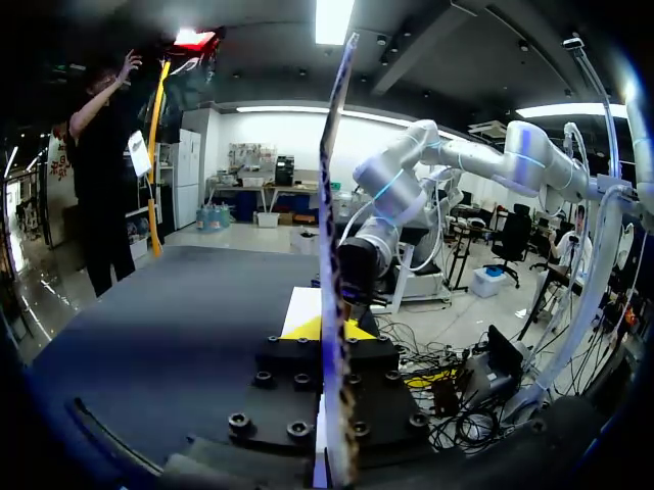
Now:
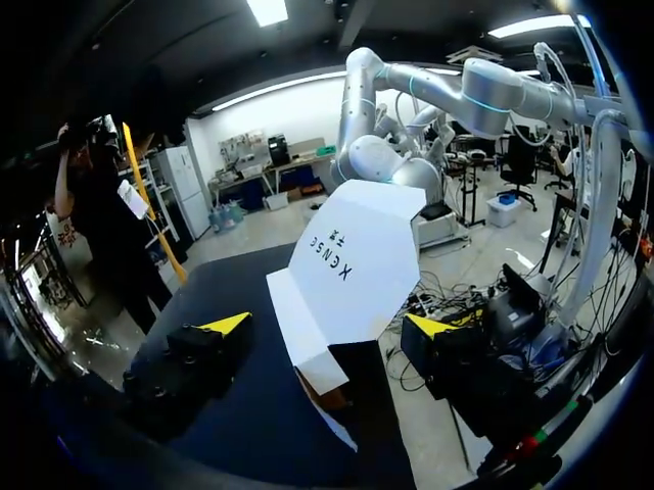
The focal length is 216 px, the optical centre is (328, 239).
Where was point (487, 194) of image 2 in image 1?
[474, 265]
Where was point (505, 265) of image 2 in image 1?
[491, 327]
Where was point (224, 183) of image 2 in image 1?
[222, 184]
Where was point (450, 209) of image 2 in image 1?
[439, 269]
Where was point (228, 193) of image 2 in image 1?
[222, 196]
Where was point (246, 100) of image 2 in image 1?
[271, 112]
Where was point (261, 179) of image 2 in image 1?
[258, 193]
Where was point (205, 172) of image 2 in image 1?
[208, 167]
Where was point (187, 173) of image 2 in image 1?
[191, 161]
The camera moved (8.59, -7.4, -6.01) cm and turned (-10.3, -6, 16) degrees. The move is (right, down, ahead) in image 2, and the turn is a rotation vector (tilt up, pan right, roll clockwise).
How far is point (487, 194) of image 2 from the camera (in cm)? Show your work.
Same point in image 1: (474, 265)
Lens distortion: too large to triangulate
Estimated depth ≈ 268.4 cm
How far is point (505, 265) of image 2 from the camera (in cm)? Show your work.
Same point in image 1: (491, 327)
Lens distortion: too large to triangulate
Estimated depth ≈ 73.2 cm
